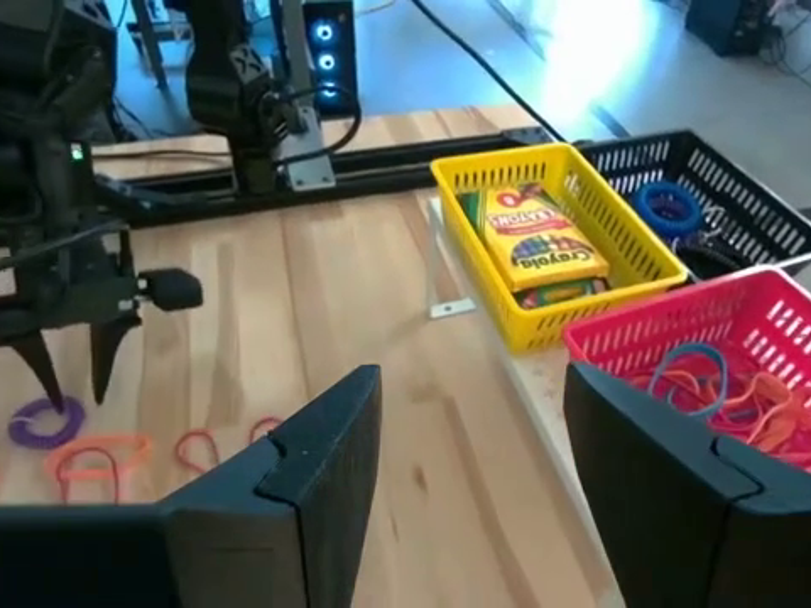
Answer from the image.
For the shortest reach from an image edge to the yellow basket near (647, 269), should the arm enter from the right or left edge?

right

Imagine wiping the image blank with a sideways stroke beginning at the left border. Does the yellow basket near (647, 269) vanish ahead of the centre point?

no

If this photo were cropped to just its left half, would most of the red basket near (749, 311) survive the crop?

no

